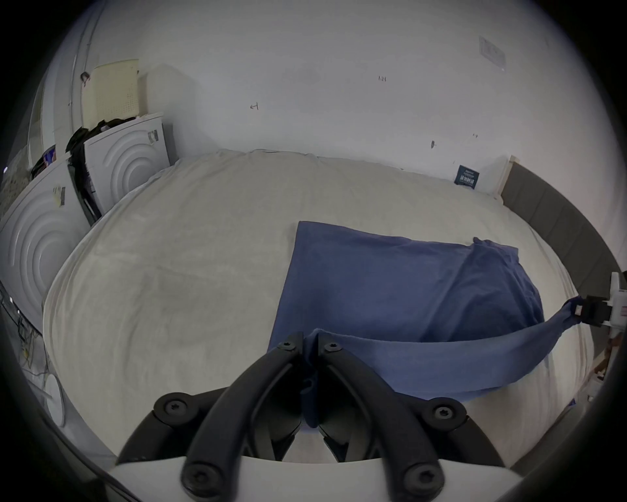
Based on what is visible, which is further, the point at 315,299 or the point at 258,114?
the point at 258,114

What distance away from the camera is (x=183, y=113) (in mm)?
757

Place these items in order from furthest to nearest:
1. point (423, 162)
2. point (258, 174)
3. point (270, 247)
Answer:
point (423, 162)
point (258, 174)
point (270, 247)

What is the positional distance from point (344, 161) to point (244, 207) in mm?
573

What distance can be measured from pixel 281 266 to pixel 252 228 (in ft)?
0.40

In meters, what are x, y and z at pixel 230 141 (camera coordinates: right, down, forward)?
(-0.492, -0.651, 0.894)

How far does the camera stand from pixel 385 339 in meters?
0.21

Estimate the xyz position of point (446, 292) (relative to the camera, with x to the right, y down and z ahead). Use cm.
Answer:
(22.8, 7.0, 26.4)

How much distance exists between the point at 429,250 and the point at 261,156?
0.80m

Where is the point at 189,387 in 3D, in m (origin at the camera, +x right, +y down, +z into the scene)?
(-0.146, 0.159, 0.146)

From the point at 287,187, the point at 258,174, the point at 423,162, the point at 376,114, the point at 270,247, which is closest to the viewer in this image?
the point at 270,247

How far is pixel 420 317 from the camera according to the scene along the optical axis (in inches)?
9.16

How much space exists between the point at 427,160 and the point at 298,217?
2.995ft

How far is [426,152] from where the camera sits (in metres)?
0.81

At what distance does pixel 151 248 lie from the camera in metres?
0.29

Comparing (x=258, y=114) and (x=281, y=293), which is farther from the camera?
(x=258, y=114)

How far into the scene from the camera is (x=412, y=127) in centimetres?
73.7

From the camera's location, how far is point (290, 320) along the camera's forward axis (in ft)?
0.74

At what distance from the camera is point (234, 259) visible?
0.29 meters

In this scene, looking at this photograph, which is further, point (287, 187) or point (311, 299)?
point (287, 187)

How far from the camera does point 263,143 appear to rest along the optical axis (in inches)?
35.44

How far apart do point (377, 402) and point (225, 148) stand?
4.070ft

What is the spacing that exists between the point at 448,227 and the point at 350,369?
1.694ft
